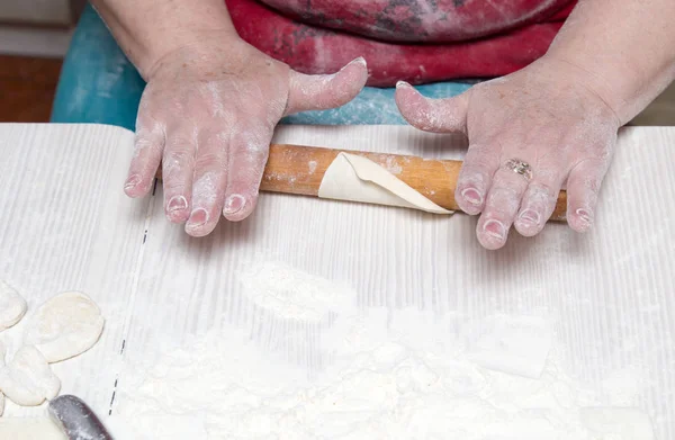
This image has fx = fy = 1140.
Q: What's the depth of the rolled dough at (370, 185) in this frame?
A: Maybe 108 cm.
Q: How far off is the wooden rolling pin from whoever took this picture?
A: 107 cm or so.
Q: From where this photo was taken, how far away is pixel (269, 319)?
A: About 101 cm.
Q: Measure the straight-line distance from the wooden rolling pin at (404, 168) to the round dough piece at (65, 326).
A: Looks like 34 cm.
